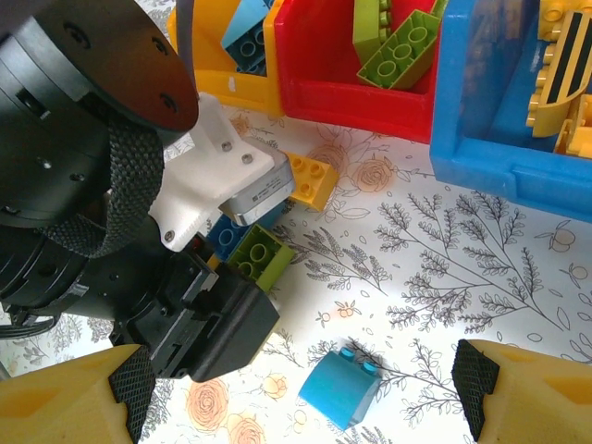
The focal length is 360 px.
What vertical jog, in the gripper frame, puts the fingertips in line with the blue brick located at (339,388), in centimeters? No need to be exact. The up/down offset of the blue brick located at (339,388) from the tool axis, in the gripper's own frame, is 9 cm down.
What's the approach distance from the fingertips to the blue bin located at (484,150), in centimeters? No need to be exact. Approx. 10 cm.
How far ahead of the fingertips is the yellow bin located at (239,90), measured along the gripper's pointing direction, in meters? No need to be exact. About 0.25 m.
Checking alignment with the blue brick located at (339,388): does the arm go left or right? Right, no doubt.
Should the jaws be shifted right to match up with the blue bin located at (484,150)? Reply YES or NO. YES
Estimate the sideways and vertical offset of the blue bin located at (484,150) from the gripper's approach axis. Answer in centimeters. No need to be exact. The sideways and vertical offset from the gripper's axis to the blue bin located at (484,150) is 9 cm to the right and 3 cm up.
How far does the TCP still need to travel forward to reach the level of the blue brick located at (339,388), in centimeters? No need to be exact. Approx. 7 cm.
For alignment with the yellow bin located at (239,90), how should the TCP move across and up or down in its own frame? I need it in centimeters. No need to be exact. The gripper should go 5 cm to the left and 4 cm up.
